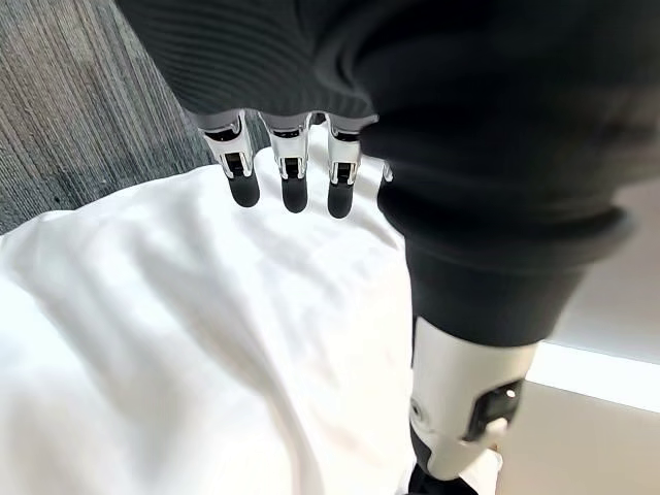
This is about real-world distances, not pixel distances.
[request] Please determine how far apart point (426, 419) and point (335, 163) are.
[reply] Around 10.4 cm, point to point.
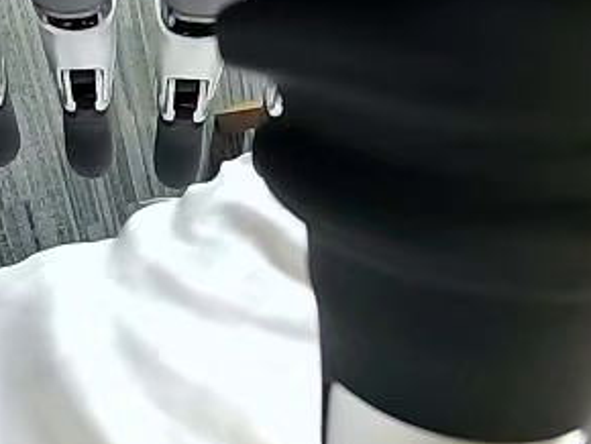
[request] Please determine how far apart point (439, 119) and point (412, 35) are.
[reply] Around 0.6 cm, point to point.
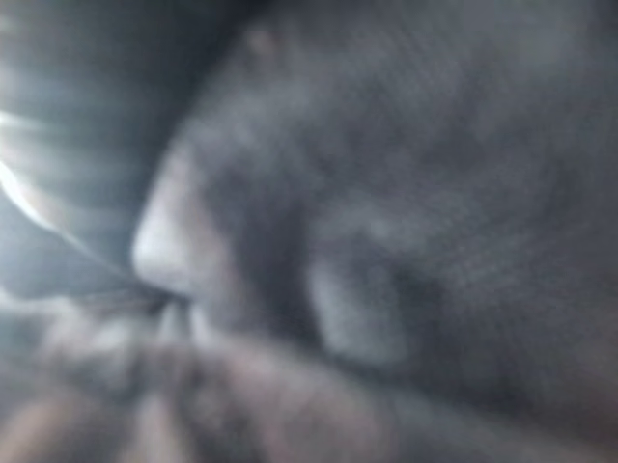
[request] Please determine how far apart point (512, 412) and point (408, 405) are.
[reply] Around 2.0 cm, point to point.
